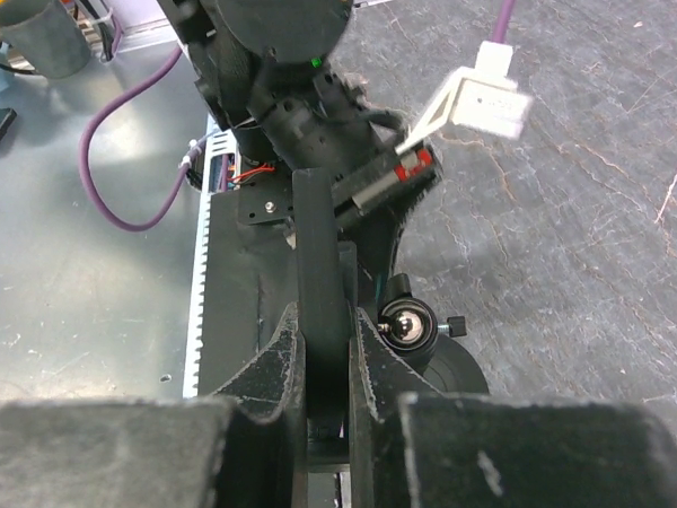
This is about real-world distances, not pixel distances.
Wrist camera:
distance from the point at <508, 130> to the point at <591, 355>: 20.2 cm.
distance from the point at <291, 377> to the point at <100, 350>: 39.0 cm.
distance from the point at <144, 201> to the point at <616, 308>: 47.1 cm.
the point at <291, 377> depth value: 8.9 cm.
distance to the point at <616, 308> minus distance to the point at <508, 130>: 11.3 cm.
